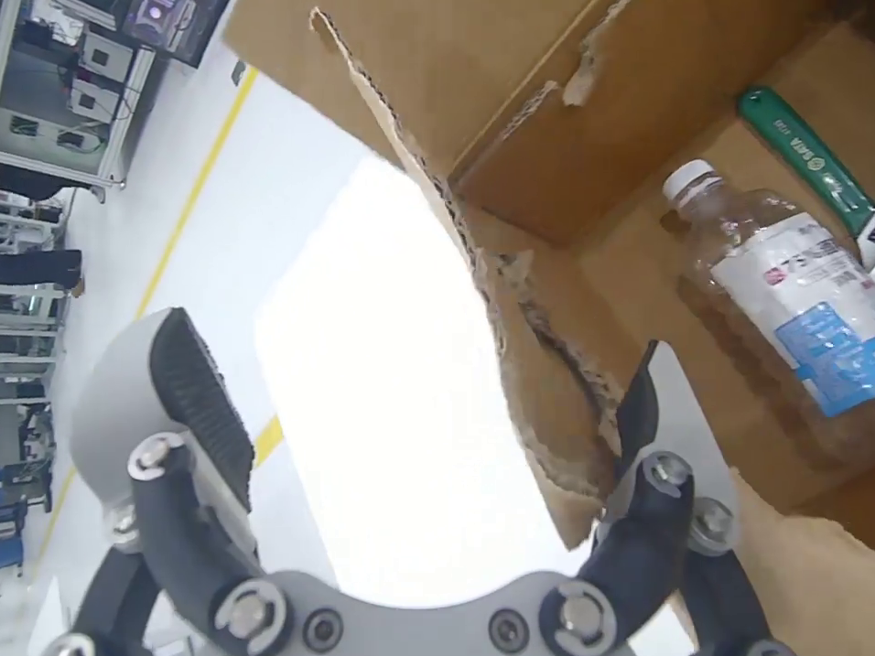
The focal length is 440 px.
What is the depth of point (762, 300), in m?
0.219
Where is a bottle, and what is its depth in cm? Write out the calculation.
Position in the image: (769, 266)
Endpoints: (748, 346), (856, 262)
Size in pixels = sqrt((856 - 748)**2 + (346 - 262)**2) = 137 px
Real size ~ 6.9 cm
Depth = focal length * real size / size in pixels = 440 * 6.9 / 137 = 22.2 cm
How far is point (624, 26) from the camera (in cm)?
19.1
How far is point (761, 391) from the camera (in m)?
0.244
